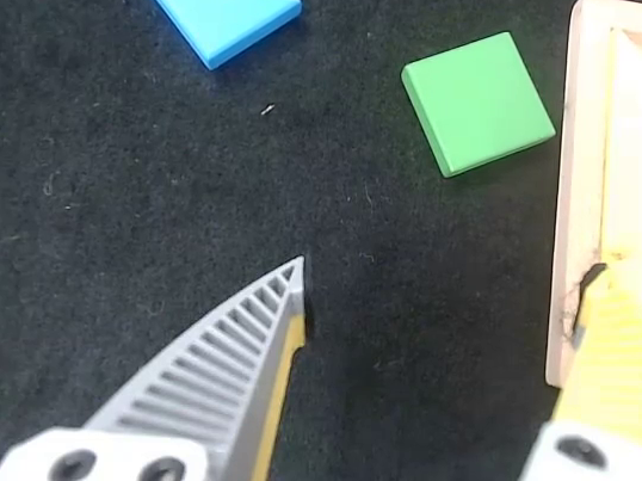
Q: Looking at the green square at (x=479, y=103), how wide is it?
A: 4 cm
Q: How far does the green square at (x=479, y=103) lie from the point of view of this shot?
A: 16 cm
